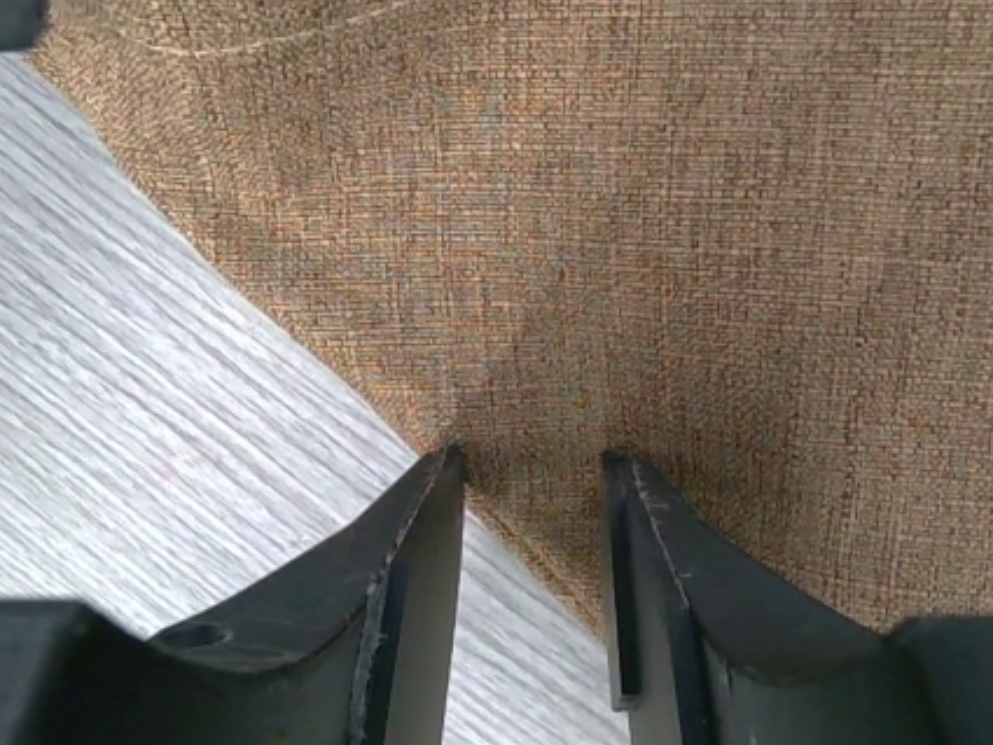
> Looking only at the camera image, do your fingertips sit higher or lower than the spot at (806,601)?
higher
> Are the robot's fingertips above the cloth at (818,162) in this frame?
no
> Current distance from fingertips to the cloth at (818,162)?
~2.6in
